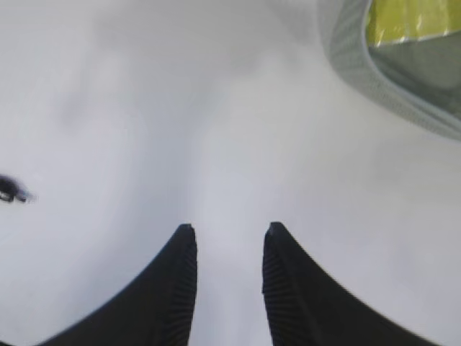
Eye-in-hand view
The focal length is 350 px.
Prompt: pointing at the yellow scrap at (410, 17): required horizontal and vertical move
(A) left: 147 mm; down: 59 mm
(B) left: 147 mm; up: 59 mm
(C) right: 147 mm; down: 59 mm
(D) right: 147 mm; up: 59 mm
Response: (D)

Prompt: Robot self-check: advance 100 mm in gripper direction; still short of the yellow scrap at (410, 17)?
(A) No
(B) Yes
Response: (B)

